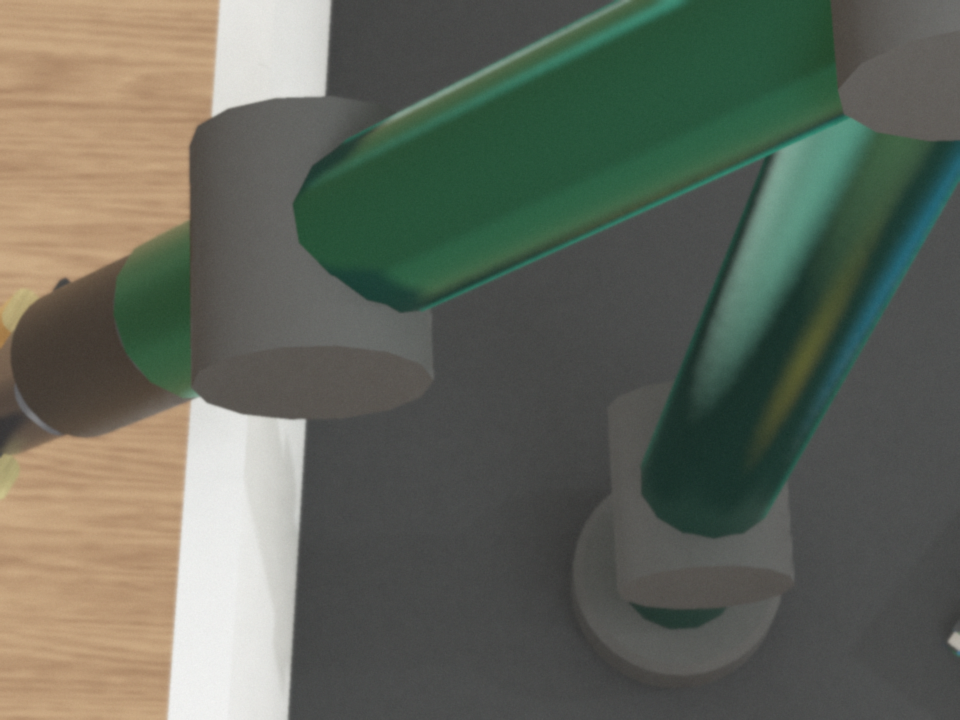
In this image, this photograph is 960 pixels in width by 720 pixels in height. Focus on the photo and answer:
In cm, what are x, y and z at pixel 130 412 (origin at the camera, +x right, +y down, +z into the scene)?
(-11.2, 1.7, 97.5)

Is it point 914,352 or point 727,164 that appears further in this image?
point 914,352

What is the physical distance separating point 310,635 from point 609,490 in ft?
0.496

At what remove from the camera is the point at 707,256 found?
1.422 meters

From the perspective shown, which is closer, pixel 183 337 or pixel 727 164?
pixel 727 164

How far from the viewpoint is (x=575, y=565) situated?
1.342m

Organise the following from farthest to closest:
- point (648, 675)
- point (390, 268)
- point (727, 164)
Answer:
point (648, 675), point (390, 268), point (727, 164)

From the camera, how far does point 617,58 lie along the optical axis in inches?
31.19

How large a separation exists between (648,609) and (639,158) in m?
0.540

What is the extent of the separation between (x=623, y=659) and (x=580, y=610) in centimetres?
2.9

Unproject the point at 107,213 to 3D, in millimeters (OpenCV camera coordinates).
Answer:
(-279, -110, 2281)

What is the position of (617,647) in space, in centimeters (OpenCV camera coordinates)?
(6.0, 12.6, 132.9)

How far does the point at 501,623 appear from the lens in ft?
4.482

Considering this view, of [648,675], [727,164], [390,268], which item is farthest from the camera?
[648,675]

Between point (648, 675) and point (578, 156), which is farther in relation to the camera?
point (648, 675)

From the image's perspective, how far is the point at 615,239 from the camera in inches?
56.09

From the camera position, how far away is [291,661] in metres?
1.360

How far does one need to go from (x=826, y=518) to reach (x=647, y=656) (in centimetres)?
11.7

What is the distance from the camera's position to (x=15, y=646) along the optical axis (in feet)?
7.140

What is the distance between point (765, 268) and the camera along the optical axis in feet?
3.040

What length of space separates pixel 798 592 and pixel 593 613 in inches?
4.02

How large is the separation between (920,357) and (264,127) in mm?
594

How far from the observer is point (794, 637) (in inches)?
53.76
